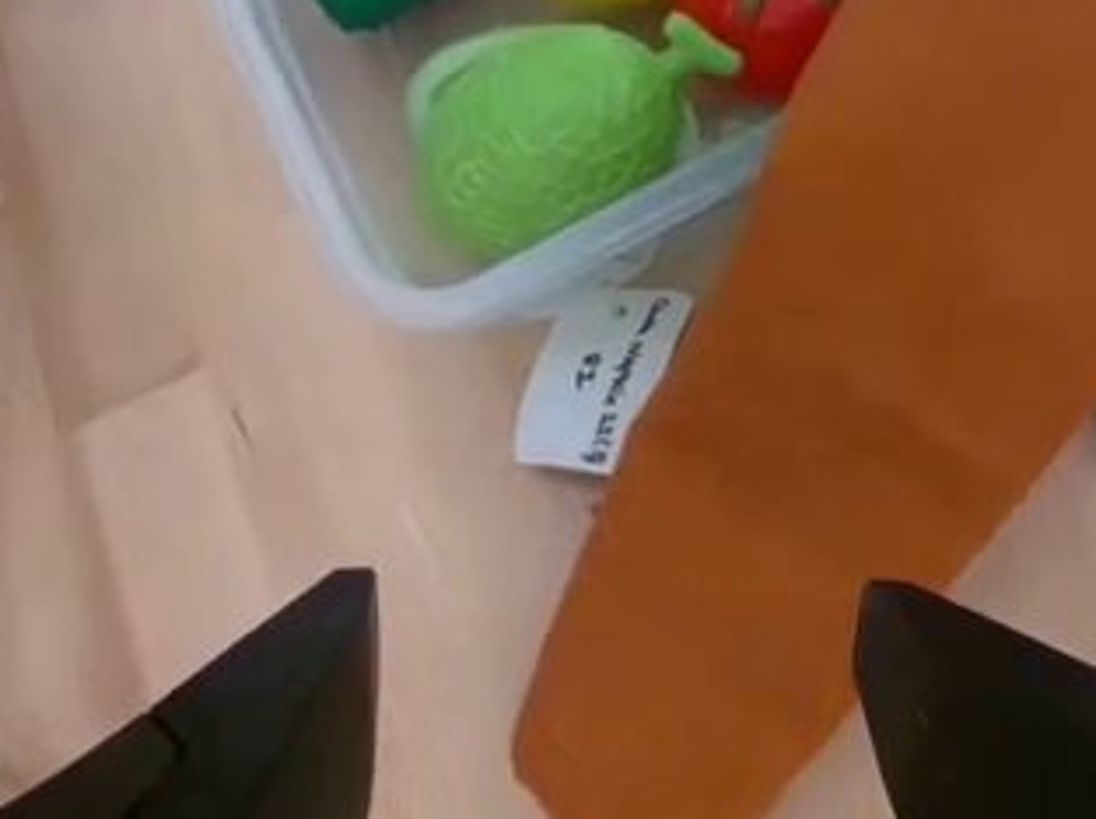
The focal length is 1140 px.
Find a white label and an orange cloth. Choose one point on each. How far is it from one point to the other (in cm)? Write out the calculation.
White label: pixel (614, 337), depth ≈ 27.4 cm
Orange cloth: pixel (1094, 15), depth ≈ 18.9 cm
Difference across the image ≈ 8.6 cm
Depth difference = 27.4 - 18.9 = 8.5 cm
Total distance = √(difference across the image² + depth difference²) = √(8.6² + 8.5²) = 12.1 cm
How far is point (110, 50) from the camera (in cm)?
34.2
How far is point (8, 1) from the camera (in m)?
0.357
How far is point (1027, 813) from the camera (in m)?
0.080
